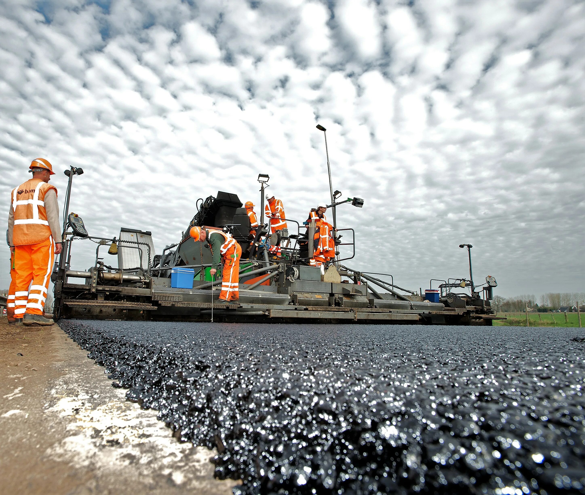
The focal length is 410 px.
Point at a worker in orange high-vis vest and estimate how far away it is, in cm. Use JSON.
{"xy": [34, 241], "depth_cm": 432.8}
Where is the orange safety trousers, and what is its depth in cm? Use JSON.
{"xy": [33, 274], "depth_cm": 434.2}
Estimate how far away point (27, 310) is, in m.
4.283
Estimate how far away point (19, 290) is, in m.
4.278
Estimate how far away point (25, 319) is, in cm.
424.2
